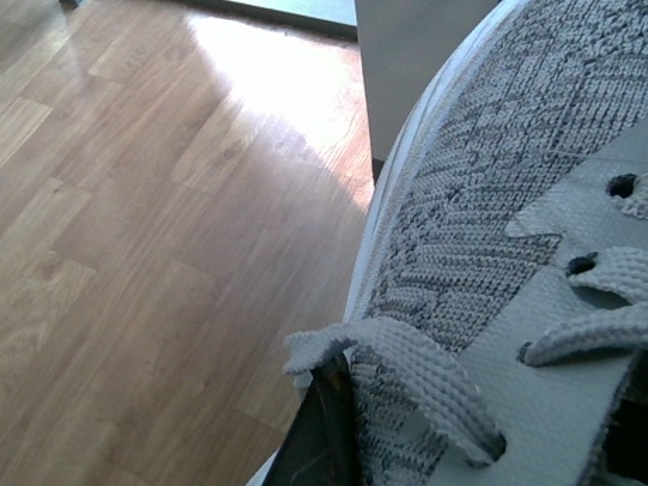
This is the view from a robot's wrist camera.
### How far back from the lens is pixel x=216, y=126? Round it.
101 centimetres

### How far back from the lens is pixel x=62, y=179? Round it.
102 centimetres

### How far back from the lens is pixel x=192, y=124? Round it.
103 centimetres

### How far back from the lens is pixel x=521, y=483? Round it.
7 centimetres

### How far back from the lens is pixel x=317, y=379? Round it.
8 centimetres

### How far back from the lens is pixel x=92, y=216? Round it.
97 centimetres

